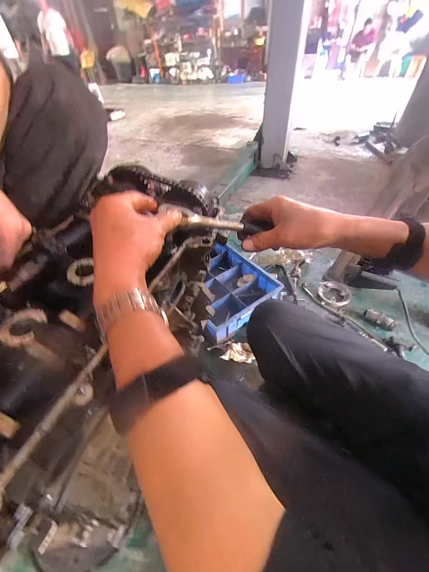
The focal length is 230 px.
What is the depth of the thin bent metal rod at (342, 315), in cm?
86.5
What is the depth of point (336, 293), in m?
0.92
